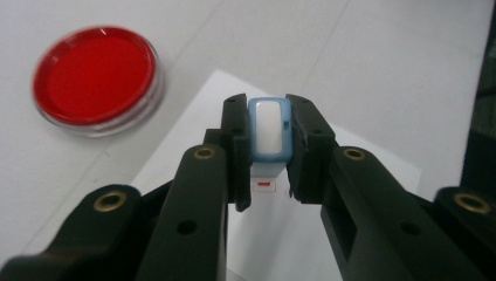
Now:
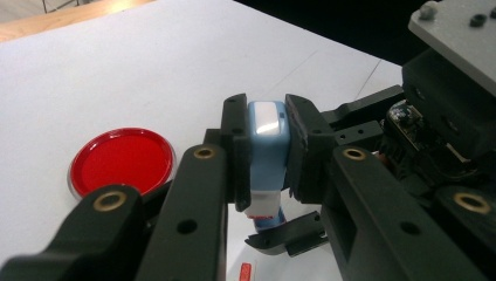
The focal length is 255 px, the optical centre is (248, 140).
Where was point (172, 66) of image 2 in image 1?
out of view
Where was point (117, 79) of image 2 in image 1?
out of view
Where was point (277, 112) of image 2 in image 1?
moved
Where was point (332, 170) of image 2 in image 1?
on the gripper
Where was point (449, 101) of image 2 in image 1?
out of view
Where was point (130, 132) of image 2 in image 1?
[92, 34]
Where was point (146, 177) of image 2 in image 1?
[126, 84]
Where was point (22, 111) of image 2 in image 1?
out of view
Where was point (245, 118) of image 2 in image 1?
on the gripper
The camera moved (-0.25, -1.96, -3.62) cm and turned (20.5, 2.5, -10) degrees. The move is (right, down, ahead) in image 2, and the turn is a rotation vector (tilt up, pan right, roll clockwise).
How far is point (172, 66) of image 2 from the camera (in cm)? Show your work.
Same point in image 1: out of view, so can't triangulate
Estimated depth ≈ 32.4 cm
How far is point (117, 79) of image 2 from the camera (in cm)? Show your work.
Same point in image 1: out of view, so can't triangulate
Estimated depth ≈ 29.2 cm
